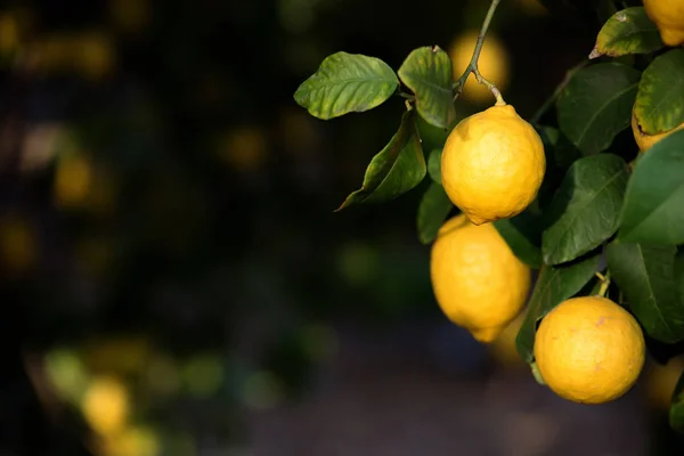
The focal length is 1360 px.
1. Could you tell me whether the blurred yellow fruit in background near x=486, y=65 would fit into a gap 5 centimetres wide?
no
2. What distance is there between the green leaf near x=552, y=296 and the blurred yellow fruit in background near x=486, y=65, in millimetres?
726 millimetres
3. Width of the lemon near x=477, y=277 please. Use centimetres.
5.7 centimetres
